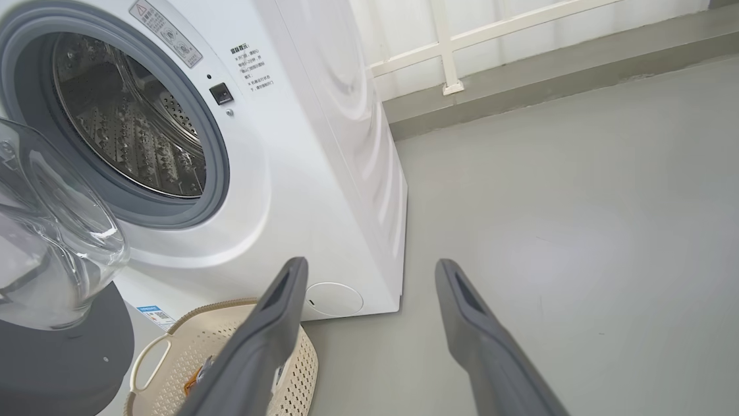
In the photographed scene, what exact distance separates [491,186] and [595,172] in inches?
8.51

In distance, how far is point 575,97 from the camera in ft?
3.275

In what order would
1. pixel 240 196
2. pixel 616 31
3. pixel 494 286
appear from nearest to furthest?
pixel 240 196 → pixel 494 286 → pixel 616 31

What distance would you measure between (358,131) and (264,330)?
1.599 feet

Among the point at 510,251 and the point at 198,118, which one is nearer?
the point at 198,118

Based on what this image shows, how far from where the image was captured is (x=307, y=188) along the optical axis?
16.70 inches

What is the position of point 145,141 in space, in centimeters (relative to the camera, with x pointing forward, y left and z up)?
(60.6, 42.9, 12.8)

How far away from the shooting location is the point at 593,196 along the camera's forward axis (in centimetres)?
66.7

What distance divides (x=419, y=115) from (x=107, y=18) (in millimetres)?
912

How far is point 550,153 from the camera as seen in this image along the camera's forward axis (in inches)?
32.50

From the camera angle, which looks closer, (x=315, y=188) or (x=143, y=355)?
(x=315, y=188)

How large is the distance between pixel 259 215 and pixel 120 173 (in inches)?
11.12

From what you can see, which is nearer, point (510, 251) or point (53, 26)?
point (53, 26)

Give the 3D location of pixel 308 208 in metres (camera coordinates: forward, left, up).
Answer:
(0.447, 0.084, -0.001)

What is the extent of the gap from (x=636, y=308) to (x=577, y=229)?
18.0 centimetres

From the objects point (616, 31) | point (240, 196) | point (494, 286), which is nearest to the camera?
point (240, 196)

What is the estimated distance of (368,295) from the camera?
55.6cm

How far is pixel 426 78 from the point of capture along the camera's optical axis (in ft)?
3.926

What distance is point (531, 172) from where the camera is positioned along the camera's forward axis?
0.791 metres

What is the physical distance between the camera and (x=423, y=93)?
1.216 m

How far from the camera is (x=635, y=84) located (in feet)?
3.078

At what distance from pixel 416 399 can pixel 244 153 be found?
1.407ft

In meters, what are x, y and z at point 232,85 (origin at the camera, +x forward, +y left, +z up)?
(0.364, 0.155, 0.139)
